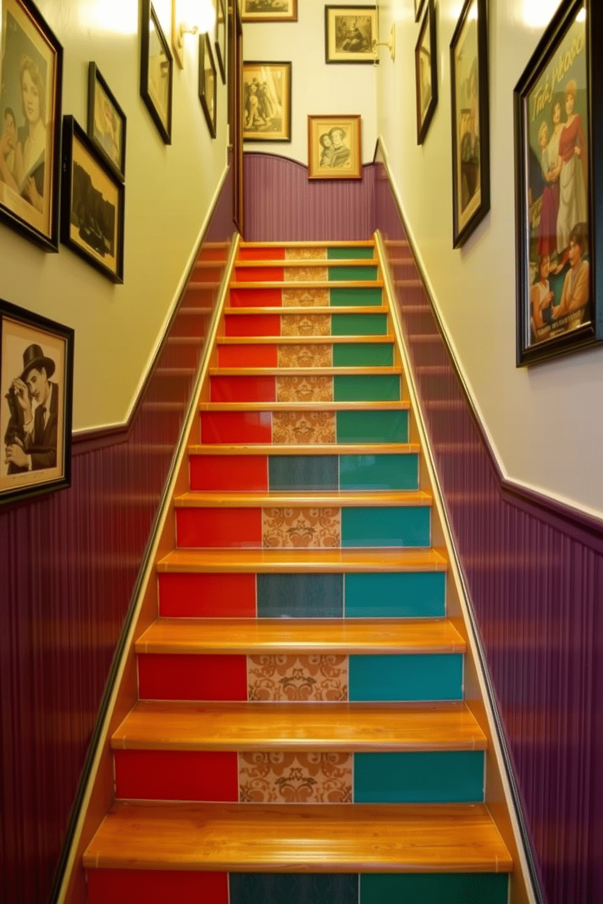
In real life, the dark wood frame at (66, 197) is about 0.40 metres long.
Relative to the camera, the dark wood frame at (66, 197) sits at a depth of 1.98 metres.
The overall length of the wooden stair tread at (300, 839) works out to 0.99 metres.
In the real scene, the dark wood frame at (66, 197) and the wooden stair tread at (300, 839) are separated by 1.63 metres, point to point.
